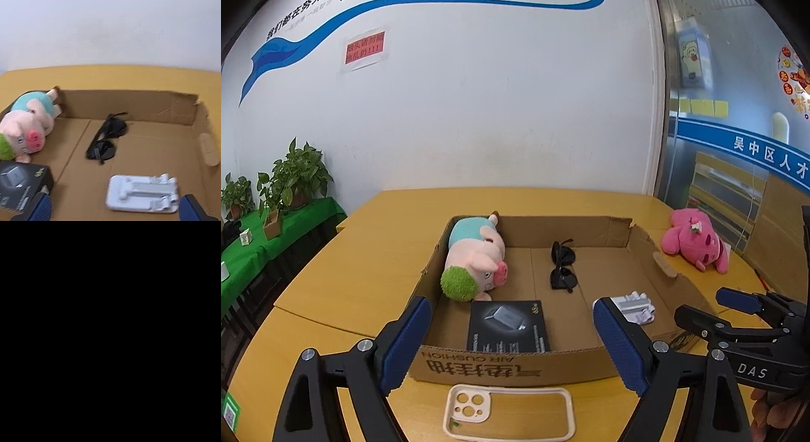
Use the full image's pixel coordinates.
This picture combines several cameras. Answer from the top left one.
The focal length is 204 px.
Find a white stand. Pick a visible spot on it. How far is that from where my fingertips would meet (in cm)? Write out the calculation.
Where the fingertips would meet: at (117, 195), depth ≈ 12.9 cm
White stand: at (142, 193), depth ≈ 28.8 cm
Ahead = object depth − fingertip depth = 28.8 − 12.9 = 15.9 cm
Right of the fingertips ≈ 3.9 cm
Down from the fingertips ≈ 4.2 cm
Straight-line distance = √(ahead² + right² + down²) = √(15.9² + 3.9² + 4.2²) = 16.9 cm
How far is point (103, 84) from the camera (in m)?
0.690
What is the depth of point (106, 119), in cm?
42.5
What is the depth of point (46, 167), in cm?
30.0
